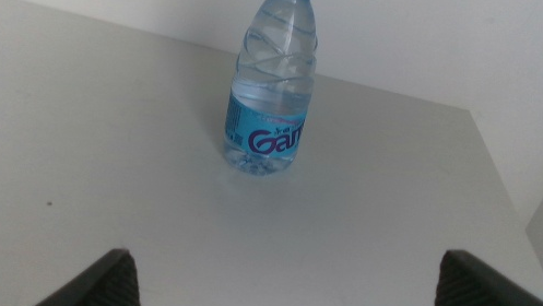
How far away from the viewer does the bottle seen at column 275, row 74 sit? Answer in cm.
37.4 centimetres

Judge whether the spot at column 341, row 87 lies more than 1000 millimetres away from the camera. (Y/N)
N

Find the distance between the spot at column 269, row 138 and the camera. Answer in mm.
391 millimetres

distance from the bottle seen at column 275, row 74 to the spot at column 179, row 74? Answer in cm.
22.7 centimetres

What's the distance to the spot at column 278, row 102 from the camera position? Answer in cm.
38.0 centimetres

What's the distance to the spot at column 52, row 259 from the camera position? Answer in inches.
11.8 inches

